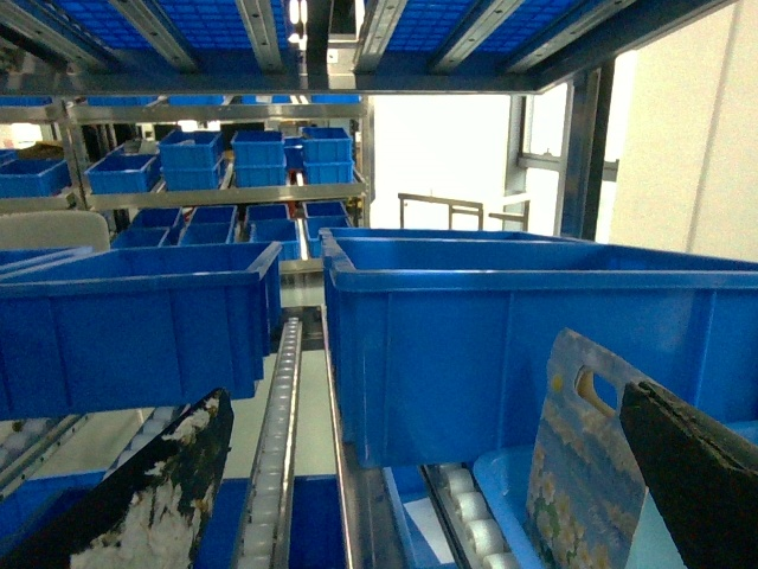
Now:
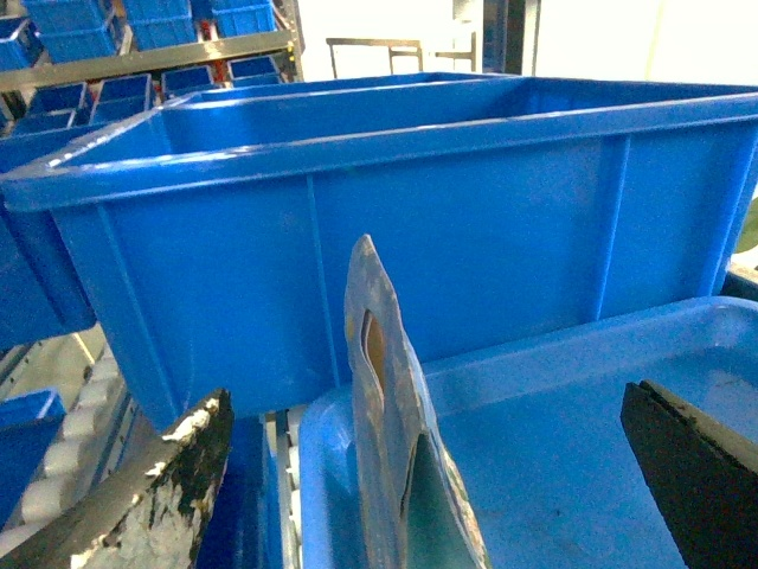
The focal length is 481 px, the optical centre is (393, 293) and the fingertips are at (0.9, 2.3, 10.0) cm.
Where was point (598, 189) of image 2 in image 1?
[690, 326]
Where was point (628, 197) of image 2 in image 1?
[712, 334]
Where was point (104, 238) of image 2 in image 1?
[384, 316]
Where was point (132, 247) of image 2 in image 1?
[396, 323]
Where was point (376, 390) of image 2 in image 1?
[593, 411]
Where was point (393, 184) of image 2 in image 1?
[561, 305]
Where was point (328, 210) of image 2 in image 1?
[517, 317]
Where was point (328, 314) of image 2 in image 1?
[502, 390]
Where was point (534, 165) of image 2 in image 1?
[648, 304]
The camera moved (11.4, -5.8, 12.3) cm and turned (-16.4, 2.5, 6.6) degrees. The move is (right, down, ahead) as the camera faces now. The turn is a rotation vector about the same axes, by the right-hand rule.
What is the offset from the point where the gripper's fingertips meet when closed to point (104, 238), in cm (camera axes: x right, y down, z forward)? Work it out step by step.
Same point in image 1: (384, 316)
Lens distortion: small
Without the rotation = (384, 316) rotated by (16.4, -2.5, -6.6) degrees = (357, 178)
Parallax in x = 357 - 104 = 253 px
Pixels from centre = 357 - 393 = -36 px
Depth = (focal length × move right - pixels from centre × move ahead) / parallax = (481 × 11.4 - (-36) × 12.3) / 253 = (5483.4 - (-442.8)) / 253 = 5926.2 / 253 = 23.4 cm
Right of the camera = (x - centre x) × depth / focal length = (104 - 393) × 23.4 / 481 = -14.1 cm
Down from the camera = (y - centre y) × depth / focal length = (238 - 293) × 23.4 / 481 = -2.7 cm
Offset = (right, down, depth) - fingertips = (-14.1, -2.7, 23.4) - (0.9, 2.3, 10.0) = (-15.0, -5.0, 13.4) cm
Between the fingers? no
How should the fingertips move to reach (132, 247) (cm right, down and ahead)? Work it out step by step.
Same point in image 1: (396, 323)
Lens distortion: small
Without the rotation = (396, 323) rotated by (16.4, -2.5, -6.6) degrees = (370, 184)
Parallax in x = 370 - 132 = 238 px
Pixels from centre = 370 - 393 = -23 px
Depth = (focal length × move right - pixels from centre × move ahead) / parallax = (481 × 11.4 - (-23) × 12.3) / 238 = (5483.4 - (-282.9)) / 238 = 5766.3 / 238 = 24.2 cm
Right of the camera ≈ -13.3 cm
Down from the camera ≈ -2.3 cm
Offset = (right, down, depth) - fingertips = (-13.3, -2.3, 24.2) - (0.9, 2.3, 10.0) = (-14.2, -4.6, 14.2) cm
Between the fingers? no
